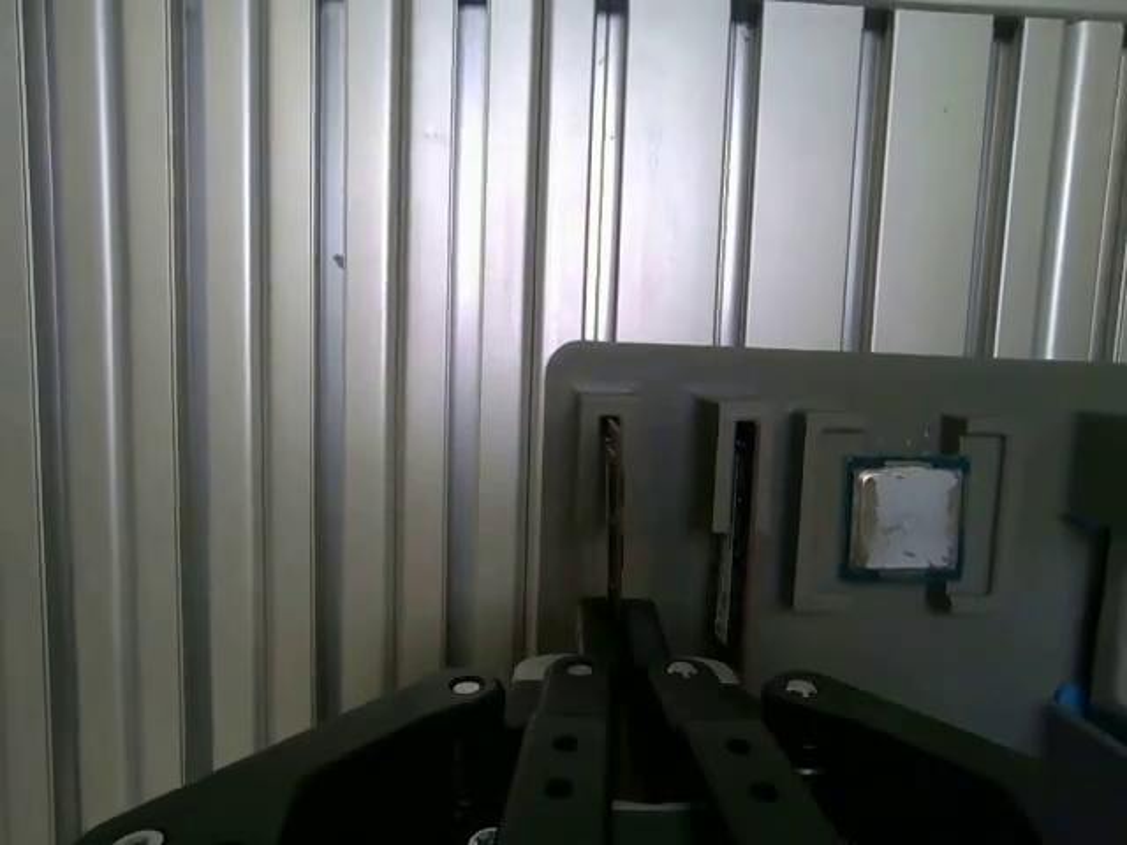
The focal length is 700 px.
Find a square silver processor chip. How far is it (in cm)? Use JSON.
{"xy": [906, 520], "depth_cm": 19.5}
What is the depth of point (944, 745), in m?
0.09
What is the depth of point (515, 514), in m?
0.21
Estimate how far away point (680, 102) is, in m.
0.20
